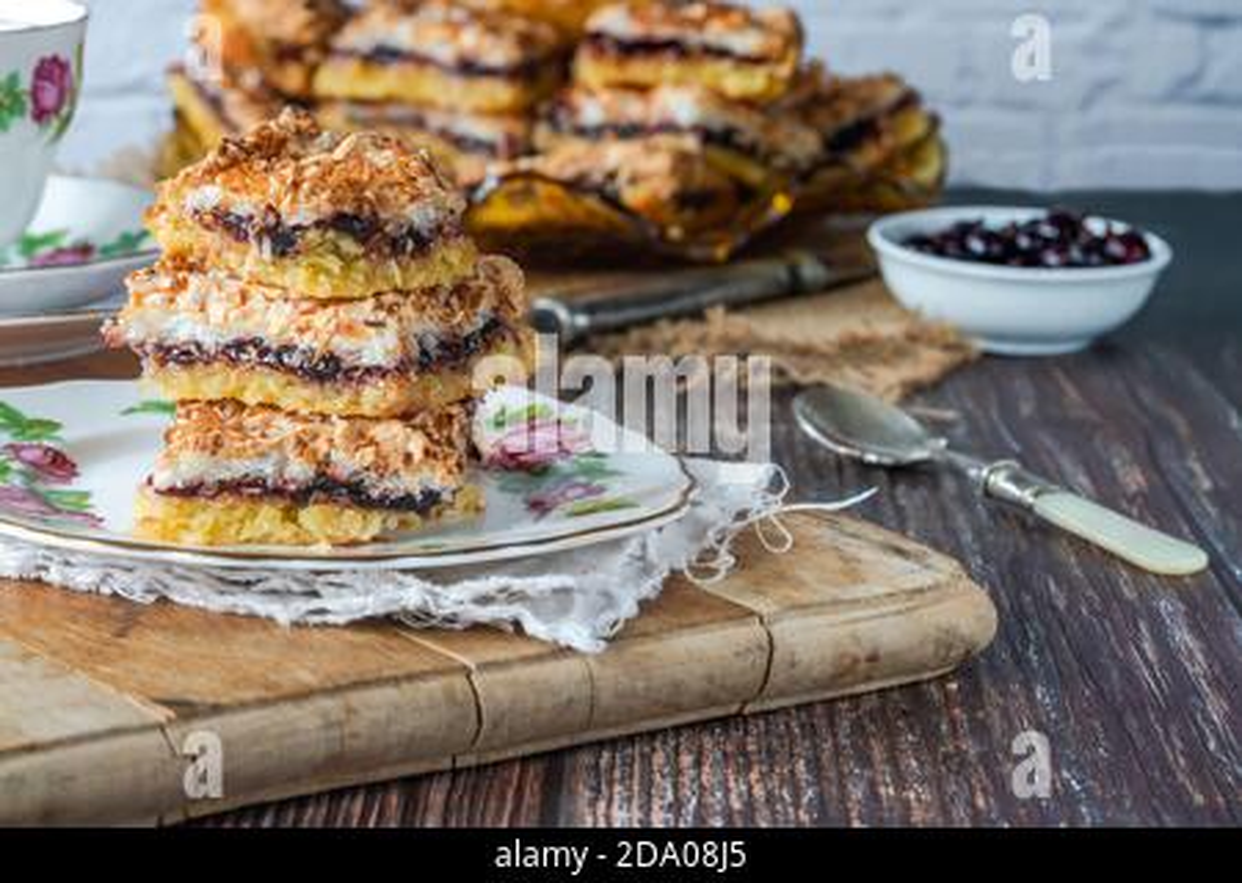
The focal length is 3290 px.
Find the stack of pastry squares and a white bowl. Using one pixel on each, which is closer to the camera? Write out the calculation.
Stack of pastry squares: at (316, 343), depth ≈ 75.3 cm
White bowl: at (1011, 288), depth ≈ 103.7 cm
Comparison: 75.3 < 103.7
Closer: stack of pastry squares
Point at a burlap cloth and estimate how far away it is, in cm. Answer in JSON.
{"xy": [799, 324], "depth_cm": 106.0}
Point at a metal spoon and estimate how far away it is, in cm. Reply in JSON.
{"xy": [994, 481], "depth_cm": 87.8}
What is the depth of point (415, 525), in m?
0.759
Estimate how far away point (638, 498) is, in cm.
76.8
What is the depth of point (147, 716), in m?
0.682
